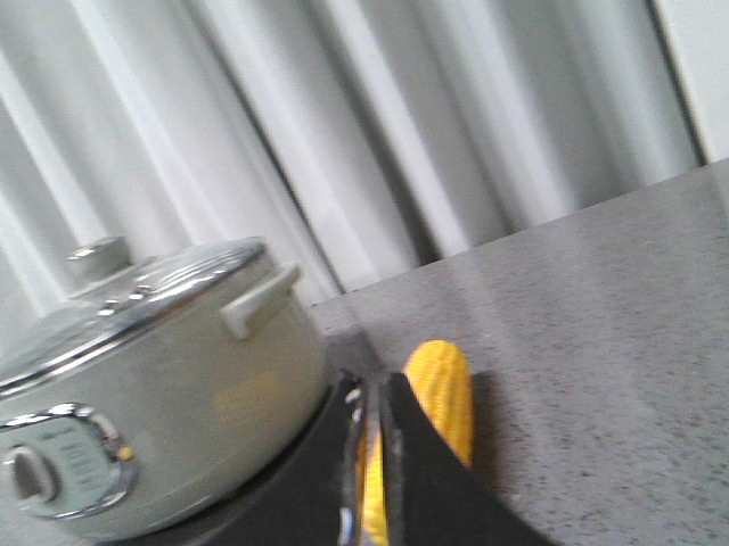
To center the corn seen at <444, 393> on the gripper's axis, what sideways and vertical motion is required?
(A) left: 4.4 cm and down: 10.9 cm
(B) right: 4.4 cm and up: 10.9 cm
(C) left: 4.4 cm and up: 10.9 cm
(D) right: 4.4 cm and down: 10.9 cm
D
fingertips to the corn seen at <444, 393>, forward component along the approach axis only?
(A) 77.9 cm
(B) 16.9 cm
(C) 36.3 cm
B
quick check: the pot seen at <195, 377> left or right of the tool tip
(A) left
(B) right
A
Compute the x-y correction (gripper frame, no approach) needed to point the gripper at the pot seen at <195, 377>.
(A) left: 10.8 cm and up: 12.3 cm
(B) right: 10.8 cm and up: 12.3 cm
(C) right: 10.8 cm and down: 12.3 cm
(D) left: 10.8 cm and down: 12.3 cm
D
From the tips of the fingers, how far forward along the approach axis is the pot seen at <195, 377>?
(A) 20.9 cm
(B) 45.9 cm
A
